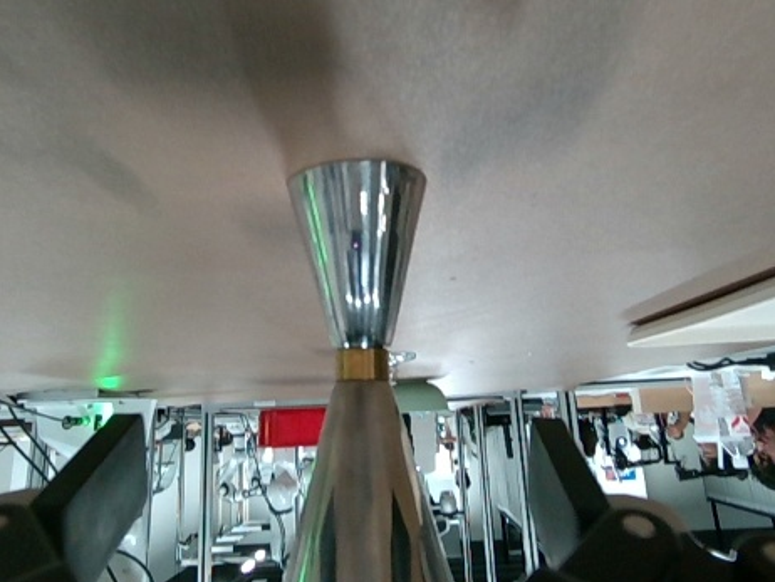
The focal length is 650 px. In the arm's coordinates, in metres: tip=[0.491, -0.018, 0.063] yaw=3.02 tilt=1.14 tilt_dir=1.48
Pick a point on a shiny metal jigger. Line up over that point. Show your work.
Shiny metal jigger: pixel (359, 285)
Going straight down, the gripper lands at: (334, 393)
Error right in the picture ≈ 0.008 m
Error up in the picture ≈ 0.004 m
Picture right, in the arm's axes = (cos(yaw), sin(yaw)) = (cos(3.02), sin(3.02)) = (-0.993, 0.121)
Picture up, in the arm's axes = (-sin(yaw), cos(yaw)) = (-0.121, -0.993)
Move = error right × picture right + error up × picture up = 0.008 × (-0.993, 0.121) + 0.004 × (-0.121, -0.993) = (-0.008, -0.003) m
Goal = tip + move = (0.491, -0.018) + (-0.008, -0.003) = (0.483, -0.021) m
Distance to move = √((-0.008)² + (-0.003)²) = 0.009 m
Lined up to begin with (within 0.02 m)? 0.009 < 0.02, so yes
